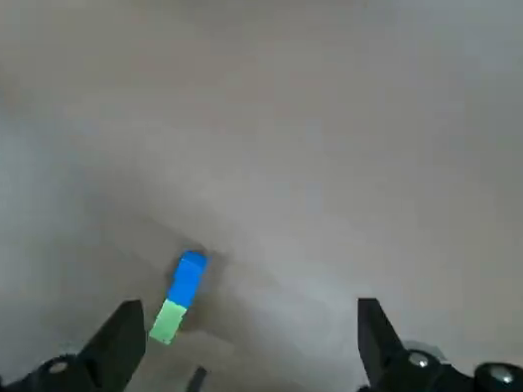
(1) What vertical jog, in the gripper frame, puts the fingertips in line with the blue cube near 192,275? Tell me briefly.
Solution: It's 4.7 cm down.
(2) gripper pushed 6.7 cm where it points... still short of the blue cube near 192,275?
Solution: yep
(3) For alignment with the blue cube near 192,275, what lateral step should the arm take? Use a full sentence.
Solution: For the fingers to line up with the blue cube near 192,275, the hand should shift 5.8 cm left.
